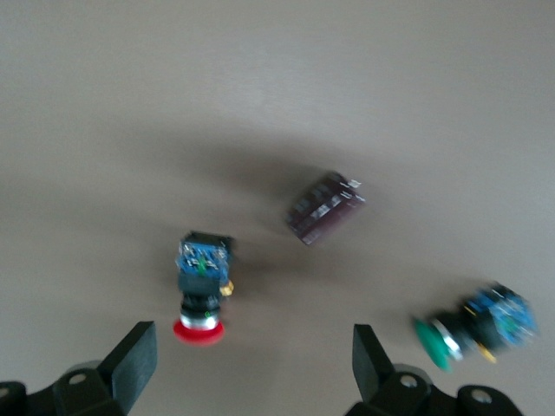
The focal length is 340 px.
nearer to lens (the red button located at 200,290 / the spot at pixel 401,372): The spot at pixel 401,372
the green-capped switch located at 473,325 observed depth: 10 in
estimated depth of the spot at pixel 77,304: 11 in
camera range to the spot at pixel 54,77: 9 in
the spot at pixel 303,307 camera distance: 11 in
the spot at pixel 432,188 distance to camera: 10 in
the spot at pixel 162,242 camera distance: 10 in
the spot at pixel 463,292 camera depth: 11 in
